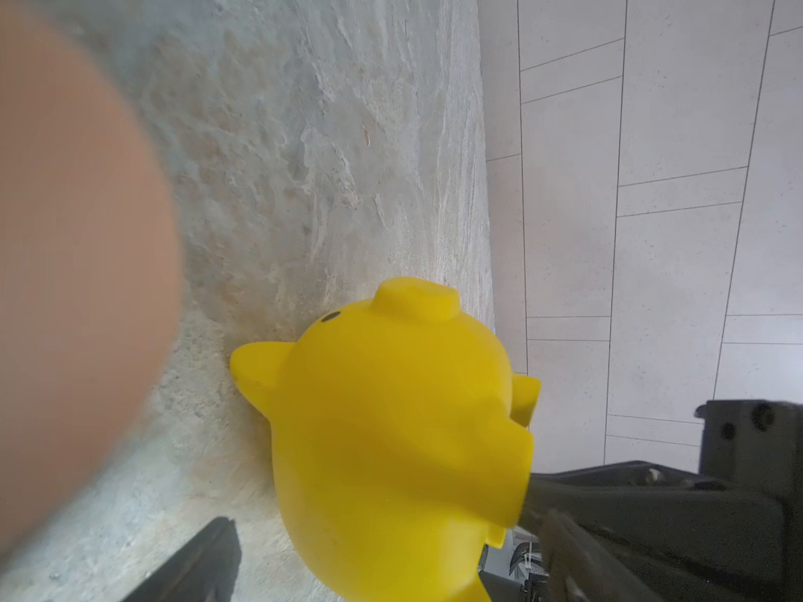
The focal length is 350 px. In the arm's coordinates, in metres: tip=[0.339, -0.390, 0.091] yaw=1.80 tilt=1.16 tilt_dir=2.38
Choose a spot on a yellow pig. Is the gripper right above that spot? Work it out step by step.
Yellow pig: pixel (394, 444)
Spot straight below the gripper: (322, 510)
Error right in the image ≈ 0.005 m
Error up in the image ≈ 0.019 m
Image right, in the arm's axes = (cos(yaw), sin(yaw)) = (cos(1.80), sin(1.80)) = (-0.227, 0.974)
Image up, in the arm's axes = (-sin(yaw), cos(yaw)) = (-0.974, -0.227)
Move = error right × image right + error up × image up = 0.005 × (-0.227, 0.974) + 0.019 × (-0.974, -0.227) = (-0.020, 0.001) m
Goal = tip + move = (0.339, -0.390) + (-0.020, 0.001) = (0.319, -0.389) m
Distance to move = √((-0.020)² + 0.001²) = 0.02002 m
Lined up (within 0.02 m)? 0.02002 ≥ 0.02, so no
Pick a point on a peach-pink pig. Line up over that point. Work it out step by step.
Peach-pink pig: pixel (31, 303)
Spot straight below the gripper: (322, 510)
Error right in the image ≈ -0.053 m
Error up in the image ≈ 0.056 m
Image right, in the arm's axes = (cos(yaw), sin(yaw)) = (cos(1.80), sin(1.80)) = (-0.227, 0.974)
Image up, in the arm's axes = (-sin(yaw), cos(yaw)) = (-0.974, -0.227)
Move = error right × image right + error up × image up = -0.053 × (-0.227, 0.974) + 0.056 × (-0.974, -0.227) = (-0.043, -0.064) m
Goal = tip + move = (0.339, -0.390) + (-0.043, -0.064) = (0.296, -0.454) m
Distance to move = √((-0.043)² + (-0.064)²) = 0.077 m
Lined up to begin with (within 0.02 m)? 0.077 ≥ 0.02, so no
